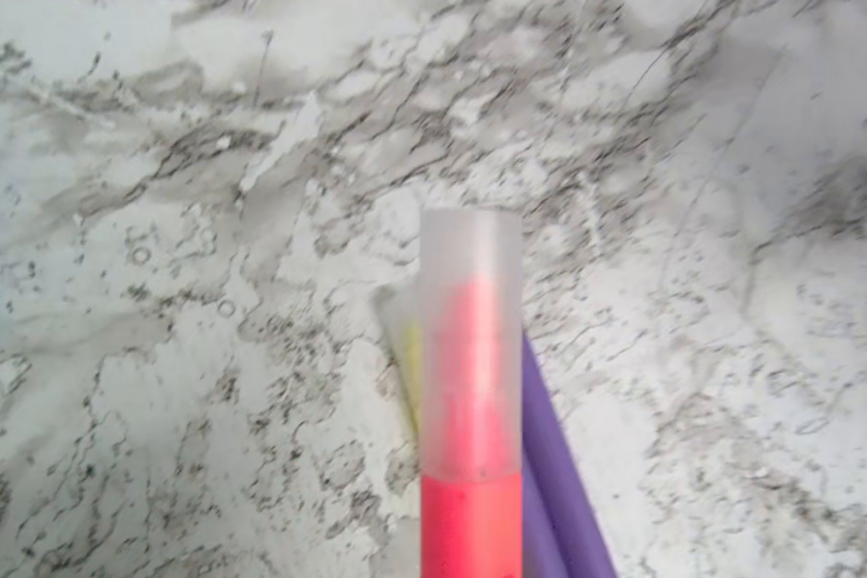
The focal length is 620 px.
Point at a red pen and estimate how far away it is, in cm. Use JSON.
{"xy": [469, 428], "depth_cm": 8.3}
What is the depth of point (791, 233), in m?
0.28
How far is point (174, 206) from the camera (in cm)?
20.3
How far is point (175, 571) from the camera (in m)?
0.17
